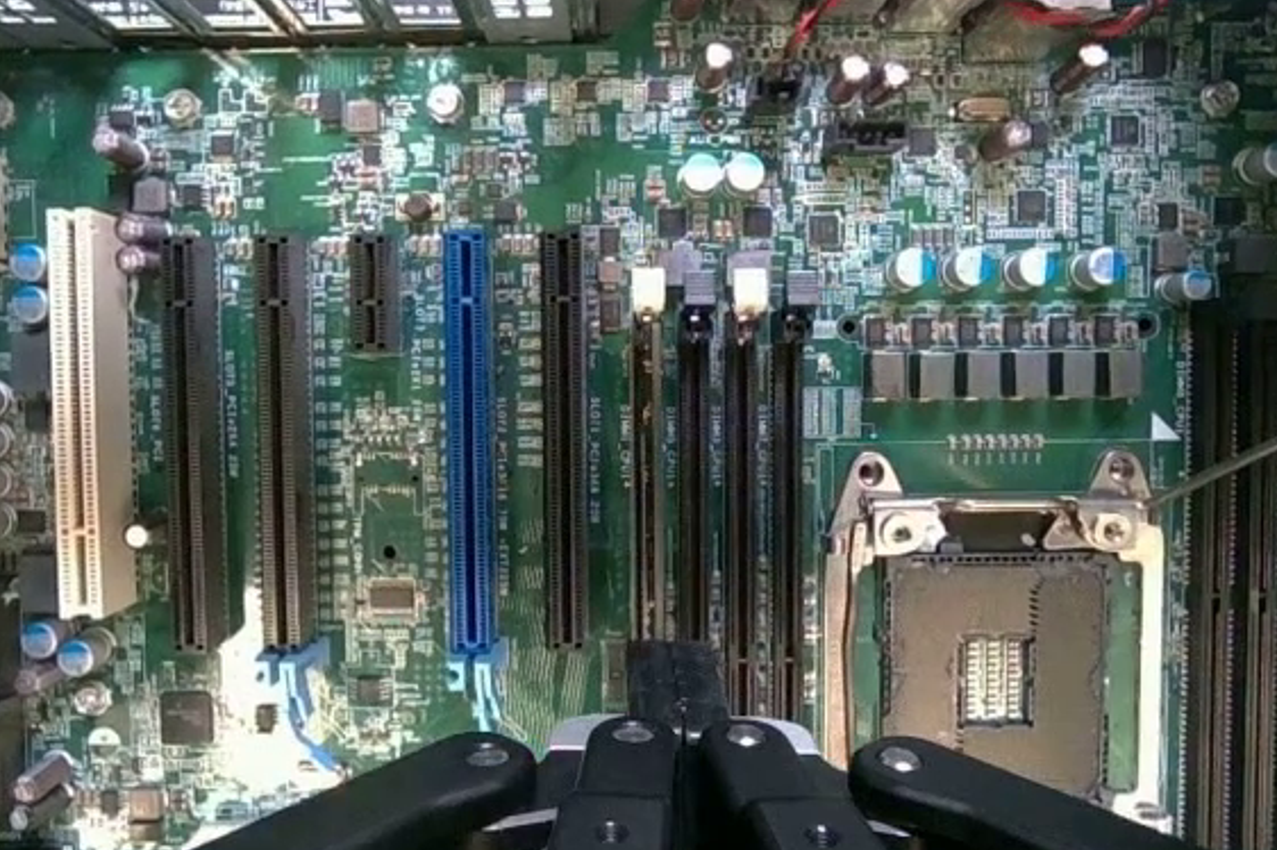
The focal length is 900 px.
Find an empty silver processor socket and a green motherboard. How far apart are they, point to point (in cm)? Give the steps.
Empty silver processor socket: pixel (998, 646), depth ≈ 20.1 cm
Green motherboard: pixel (398, 521), depth ≈ 20.3 cm
Difference in the image plane ≈ 13.9 cm
Depth difference = 20.3 − 20.1 = 0.2 cm
Total distance = √(difference in the image plane² + depth difference²) = √(13.9² + 0.2²) = 13.9 cm
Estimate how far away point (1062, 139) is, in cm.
19.9
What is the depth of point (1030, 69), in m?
0.198
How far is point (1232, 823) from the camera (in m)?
0.203
